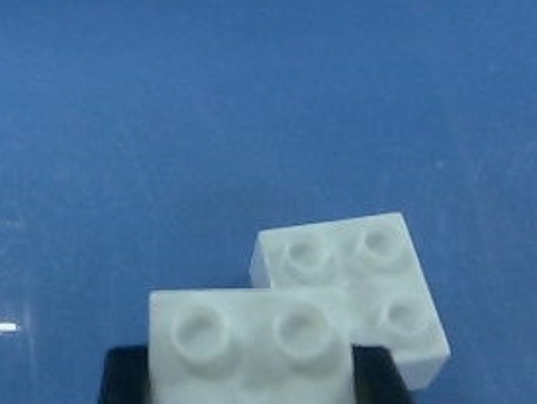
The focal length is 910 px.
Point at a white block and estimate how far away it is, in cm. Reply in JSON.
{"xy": [251, 393], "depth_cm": 13.5}
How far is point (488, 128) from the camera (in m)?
0.23
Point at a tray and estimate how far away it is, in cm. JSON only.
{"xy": [73, 46], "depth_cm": 24.4}
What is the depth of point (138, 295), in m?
0.20
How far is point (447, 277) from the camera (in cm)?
20.7
